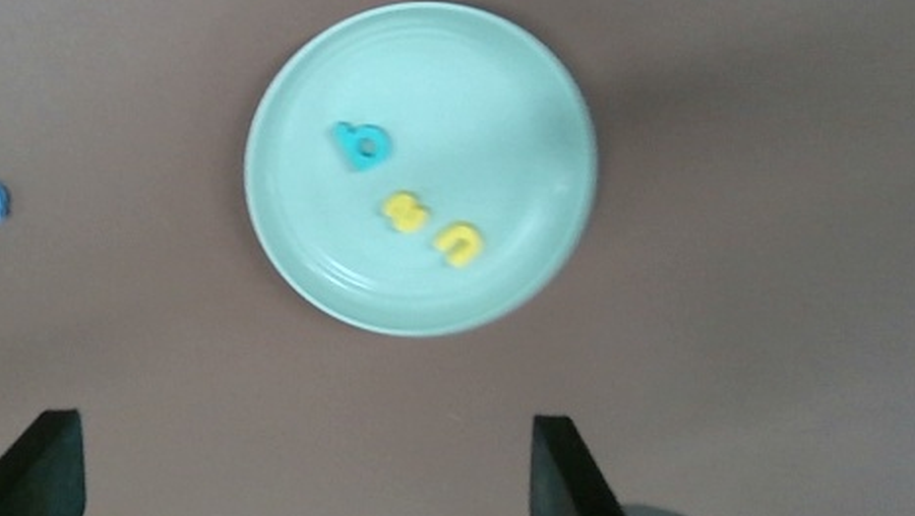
Any idea how wide the blue plate seen at <424, 146> is? I need it in centimeters. Number only.
19.9

